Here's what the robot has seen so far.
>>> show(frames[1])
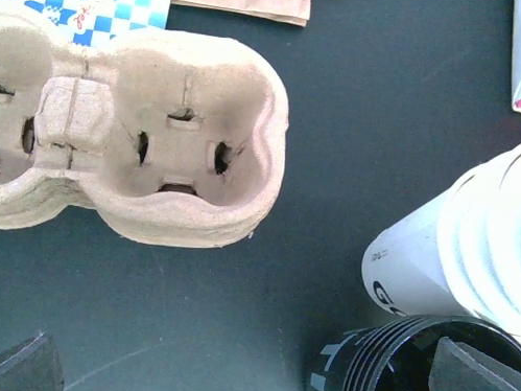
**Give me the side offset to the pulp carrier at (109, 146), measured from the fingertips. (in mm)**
70 left

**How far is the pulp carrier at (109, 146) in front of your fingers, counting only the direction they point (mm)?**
127

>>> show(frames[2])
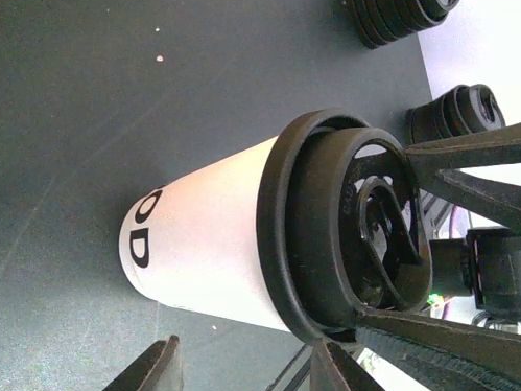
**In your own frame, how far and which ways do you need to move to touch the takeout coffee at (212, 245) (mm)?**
13 left; 0 up; 56 forward

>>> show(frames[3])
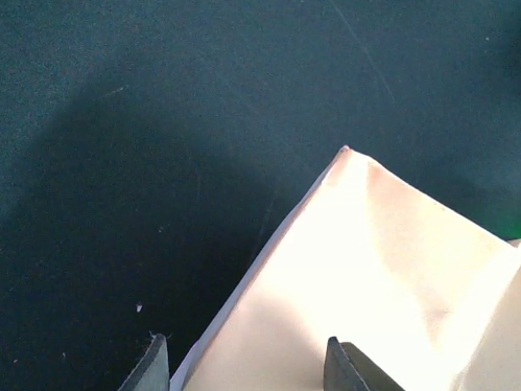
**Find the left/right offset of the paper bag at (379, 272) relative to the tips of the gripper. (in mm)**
34 right

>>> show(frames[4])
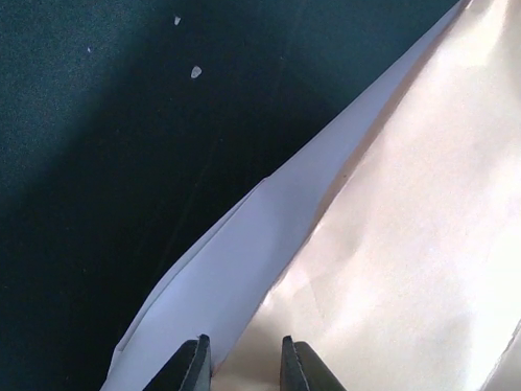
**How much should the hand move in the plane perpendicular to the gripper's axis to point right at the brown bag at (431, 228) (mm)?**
45 right; 27 up

